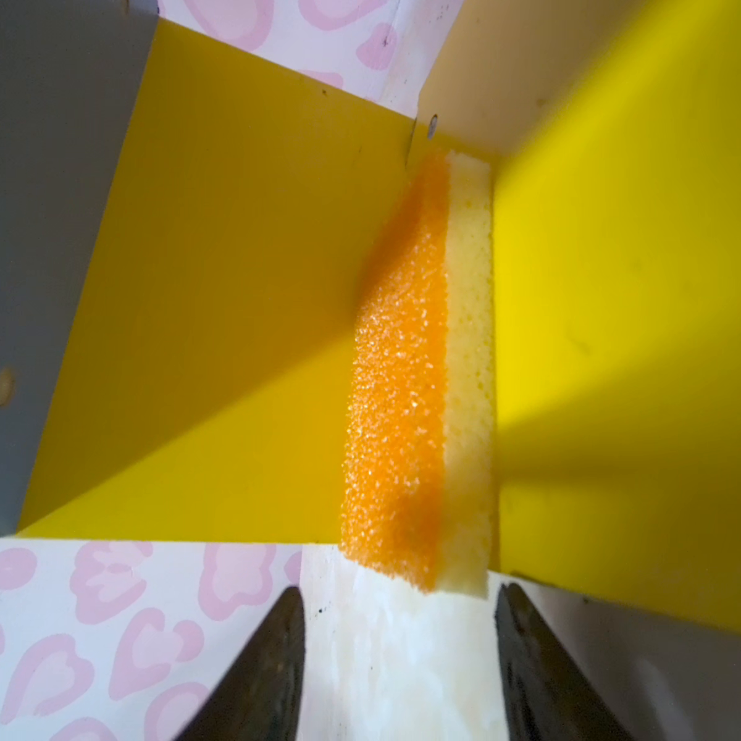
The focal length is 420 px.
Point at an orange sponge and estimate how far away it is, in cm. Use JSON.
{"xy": [420, 495], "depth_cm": 10.2}
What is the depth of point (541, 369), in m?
0.10
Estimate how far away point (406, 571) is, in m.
0.10
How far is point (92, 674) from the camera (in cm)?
37.8
